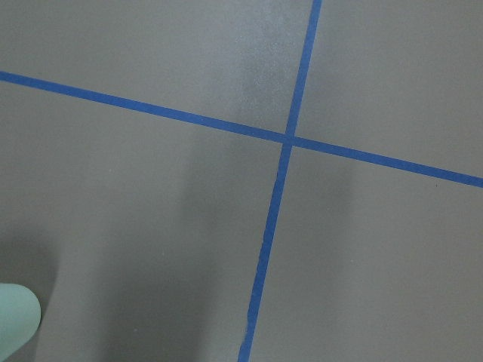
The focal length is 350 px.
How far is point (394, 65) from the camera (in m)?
0.391
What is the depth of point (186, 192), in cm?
35.5
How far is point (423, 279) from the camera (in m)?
0.353
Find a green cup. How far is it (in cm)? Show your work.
Pixel: (19, 303)
Edges: (20, 286), (20, 347)
Size in pixels = 347 - 286 = 61 px
Real size ~ 5.2 cm
Depth = focal length * real size / size in pixels = 350 * 5.2 / 61 = 29.8 cm
